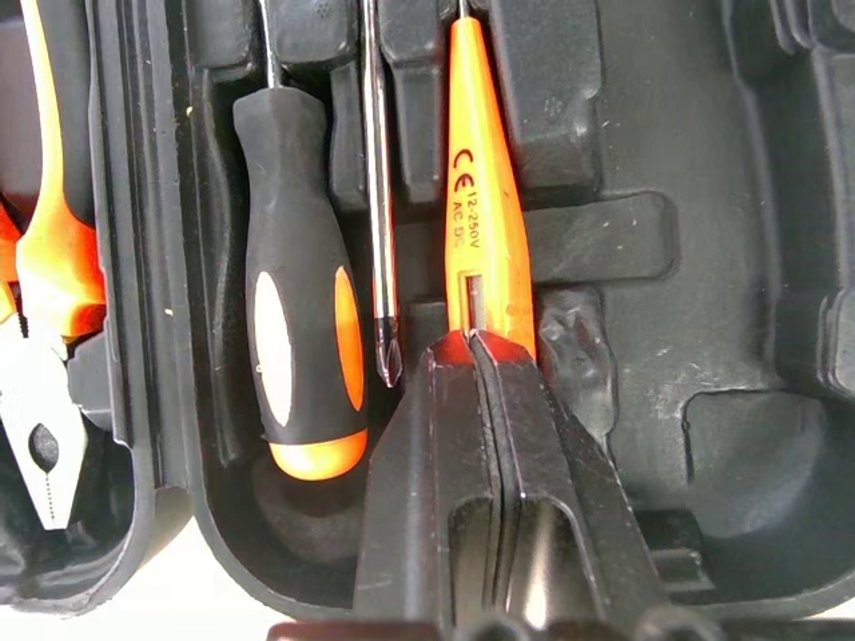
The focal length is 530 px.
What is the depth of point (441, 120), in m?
0.11
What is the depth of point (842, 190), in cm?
9.2
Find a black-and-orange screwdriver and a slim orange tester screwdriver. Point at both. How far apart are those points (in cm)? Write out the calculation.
Black-and-orange screwdriver: pixel (297, 353), depth ≈ 10.7 cm
Slim orange tester screwdriver: pixel (484, 215), depth ≈ 10.2 cm
Difference across the image ≈ 4.6 cm
Depth difference = 10.7 - 10.2 = 0.5 cm
Straight-line distance = √(difference across the image² + depth difference²) = √(4.6² + 0.5²) = 4.6 cm
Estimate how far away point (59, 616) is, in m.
0.12
